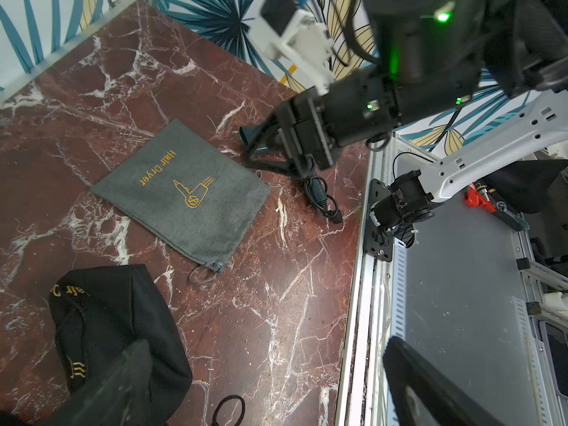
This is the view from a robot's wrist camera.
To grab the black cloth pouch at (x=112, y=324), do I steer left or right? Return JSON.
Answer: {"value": "left"}
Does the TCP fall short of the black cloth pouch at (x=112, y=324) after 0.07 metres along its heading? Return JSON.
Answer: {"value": true}
